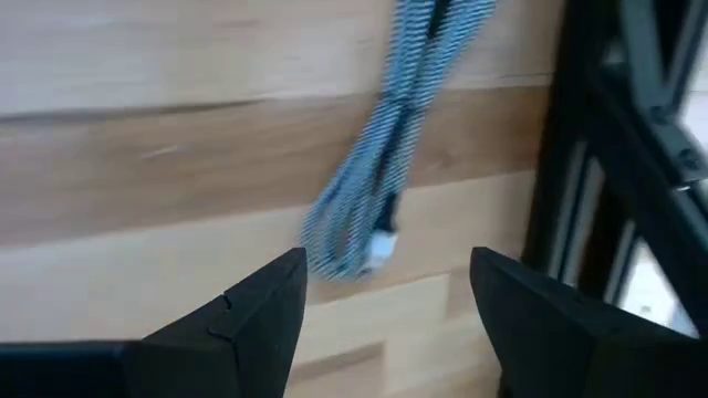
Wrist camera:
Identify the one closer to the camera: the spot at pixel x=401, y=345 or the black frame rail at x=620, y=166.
The black frame rail at x=620, y=166 is closer.
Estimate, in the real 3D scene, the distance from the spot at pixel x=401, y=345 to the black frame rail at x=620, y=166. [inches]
That's roughly 6.0in.
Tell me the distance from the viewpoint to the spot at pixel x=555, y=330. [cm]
Somewhere near 6.7cm.
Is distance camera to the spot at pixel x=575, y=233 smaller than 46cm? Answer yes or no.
Yes
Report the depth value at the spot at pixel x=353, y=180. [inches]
6.4in.
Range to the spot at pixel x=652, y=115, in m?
Its depth is about 0.153m.
